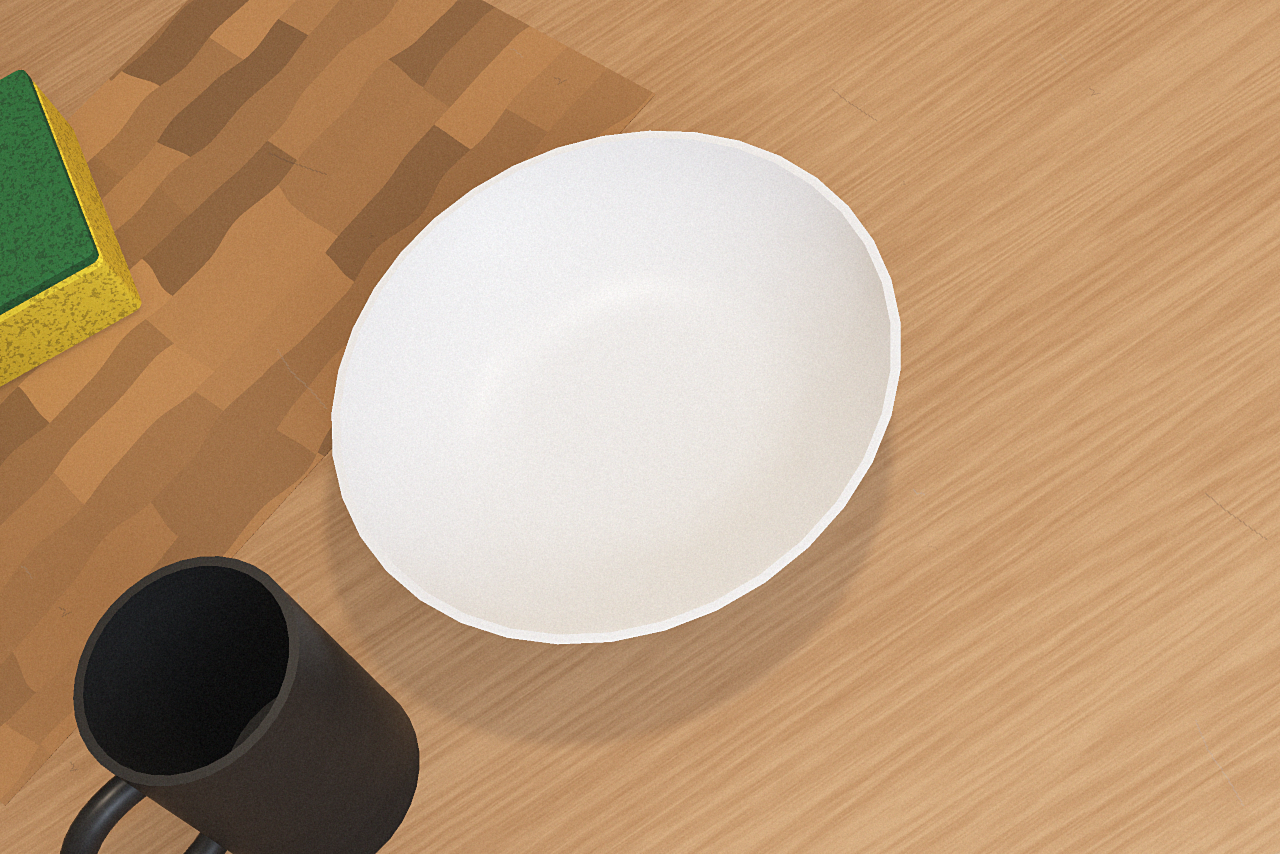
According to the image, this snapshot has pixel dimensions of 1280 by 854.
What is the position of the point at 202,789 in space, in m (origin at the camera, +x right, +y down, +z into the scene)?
(-0.117, 0.097, 0.517)

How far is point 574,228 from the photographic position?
0.662 metres

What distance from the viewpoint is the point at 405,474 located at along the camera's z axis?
62.9 cm

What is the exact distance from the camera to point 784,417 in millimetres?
621

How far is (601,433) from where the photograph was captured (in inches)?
25.07

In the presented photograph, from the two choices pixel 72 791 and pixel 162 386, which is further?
pixel 162 386

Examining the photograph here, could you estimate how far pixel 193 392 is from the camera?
2.280ft

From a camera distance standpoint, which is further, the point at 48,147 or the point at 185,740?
the point at 48,147

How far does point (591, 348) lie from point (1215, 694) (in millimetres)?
233

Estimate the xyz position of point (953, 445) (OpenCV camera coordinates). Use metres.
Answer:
(0.098, 0.006, 0.605)

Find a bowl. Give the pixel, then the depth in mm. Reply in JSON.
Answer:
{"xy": [616, 387], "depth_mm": 644}

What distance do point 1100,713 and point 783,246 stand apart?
18.4cm

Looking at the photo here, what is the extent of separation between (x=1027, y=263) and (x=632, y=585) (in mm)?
168

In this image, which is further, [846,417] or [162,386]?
[162,386]

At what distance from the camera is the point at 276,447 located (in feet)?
2.209

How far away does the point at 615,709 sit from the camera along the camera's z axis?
59.2cm

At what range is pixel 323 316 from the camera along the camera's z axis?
0.696 meters

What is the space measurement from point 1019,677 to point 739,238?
177 millimetres
